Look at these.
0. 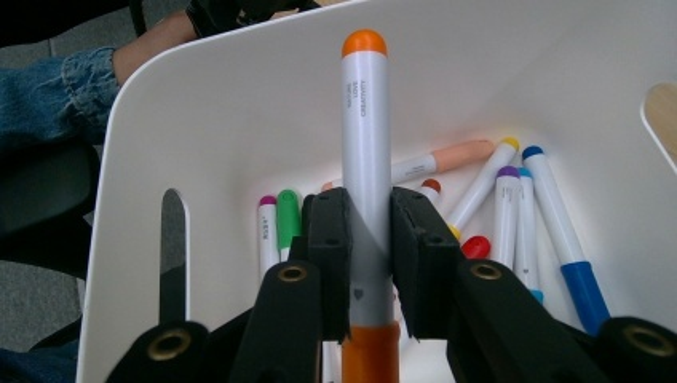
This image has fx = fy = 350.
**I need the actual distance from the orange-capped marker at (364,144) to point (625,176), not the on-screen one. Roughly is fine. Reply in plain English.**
The orange-capped marker at (364,144) and point (625,176) are 19 centimetres apart.

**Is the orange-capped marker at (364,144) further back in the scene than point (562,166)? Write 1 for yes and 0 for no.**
0

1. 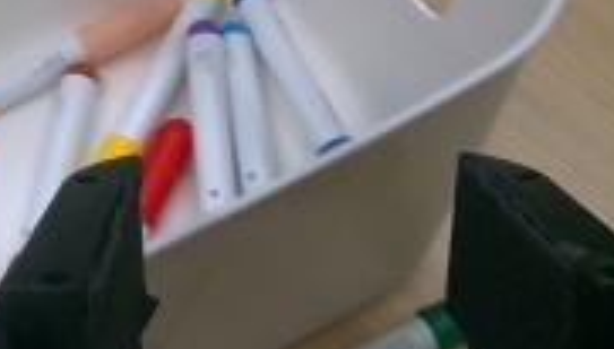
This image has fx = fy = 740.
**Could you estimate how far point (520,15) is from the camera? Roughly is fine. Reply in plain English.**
As far as I can tell, point (520,15) is 17 centimetres from the camera.

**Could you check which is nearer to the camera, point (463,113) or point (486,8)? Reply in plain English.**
Of point (463,113) and point (486,8), the one in front from the camera's view is point (463,113).

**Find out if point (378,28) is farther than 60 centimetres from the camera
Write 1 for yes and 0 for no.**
0

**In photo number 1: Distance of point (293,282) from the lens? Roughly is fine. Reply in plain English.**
From where the picture was taken, point (293,282) is about 19 centimetres away.

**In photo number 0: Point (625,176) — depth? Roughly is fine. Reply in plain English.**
Point (625,176) appears at a camera distance of 20 centimetres.

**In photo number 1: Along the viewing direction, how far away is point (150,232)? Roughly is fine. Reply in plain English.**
The z-distance from the camera to point (150,232) is 27 centimetres.

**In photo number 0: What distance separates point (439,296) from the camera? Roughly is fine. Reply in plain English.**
From the lens, point (439,296) is about 7 centimetres away.

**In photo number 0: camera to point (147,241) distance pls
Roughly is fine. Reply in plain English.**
From the lens, point (147,241) is about 16 centimetres away.

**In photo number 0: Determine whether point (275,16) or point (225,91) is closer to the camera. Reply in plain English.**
Between point (225,91) and point (275,16), the nearer to the camera turns out to be point (225,91).

